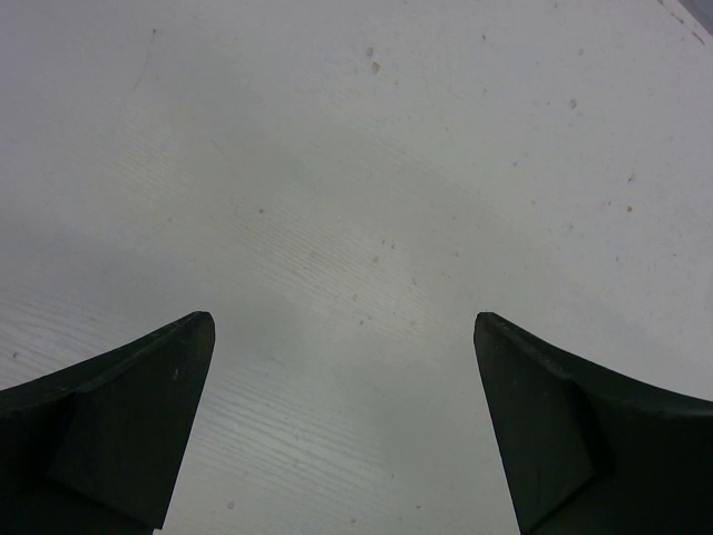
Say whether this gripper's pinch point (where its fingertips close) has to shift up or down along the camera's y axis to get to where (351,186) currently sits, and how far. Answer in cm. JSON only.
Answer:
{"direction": "up", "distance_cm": 8.3}

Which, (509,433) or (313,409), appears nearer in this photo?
(509,433)

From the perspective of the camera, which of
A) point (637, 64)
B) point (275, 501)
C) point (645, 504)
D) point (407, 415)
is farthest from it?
point (637, 64)

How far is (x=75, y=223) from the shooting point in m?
0.25

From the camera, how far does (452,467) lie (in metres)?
0.33

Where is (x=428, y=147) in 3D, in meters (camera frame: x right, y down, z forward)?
(0.048, -0.091, 0.321)

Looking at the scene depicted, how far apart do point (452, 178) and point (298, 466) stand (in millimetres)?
232

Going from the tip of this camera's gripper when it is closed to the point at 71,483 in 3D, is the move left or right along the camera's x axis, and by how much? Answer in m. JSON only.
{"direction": "left", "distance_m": 0.045}

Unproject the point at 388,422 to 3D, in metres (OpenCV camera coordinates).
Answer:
(0.018, 0.108, 0.309)

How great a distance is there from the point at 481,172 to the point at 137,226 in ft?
0.80

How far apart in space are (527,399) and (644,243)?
14.38 inches

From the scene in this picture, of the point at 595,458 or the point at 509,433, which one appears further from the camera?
the point at 509,433

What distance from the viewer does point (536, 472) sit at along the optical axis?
99 millimetres

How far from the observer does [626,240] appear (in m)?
0.39

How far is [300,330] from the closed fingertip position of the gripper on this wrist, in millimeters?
145

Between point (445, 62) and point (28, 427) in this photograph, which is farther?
point (445, 62)

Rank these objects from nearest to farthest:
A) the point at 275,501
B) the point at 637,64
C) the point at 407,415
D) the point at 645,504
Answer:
1. the point at 645,504
2. the point at 275,501
3. the point at 407,415
4. the point at 637,64

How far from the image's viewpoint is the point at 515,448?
0.370ft

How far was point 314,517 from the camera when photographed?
0.29 m

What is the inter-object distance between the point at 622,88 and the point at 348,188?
10.95 inches

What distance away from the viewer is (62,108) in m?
0.24

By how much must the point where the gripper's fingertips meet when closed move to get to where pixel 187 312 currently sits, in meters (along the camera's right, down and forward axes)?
(-0.100, 0.001, 0.118)

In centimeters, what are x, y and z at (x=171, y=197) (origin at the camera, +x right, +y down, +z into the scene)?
(-11.7, -4.5, 26.3)

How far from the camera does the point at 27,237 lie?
239 millimetres

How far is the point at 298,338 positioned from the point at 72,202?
15.5cm

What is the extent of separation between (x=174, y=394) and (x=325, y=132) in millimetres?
220

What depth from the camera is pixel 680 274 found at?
1.336 feet
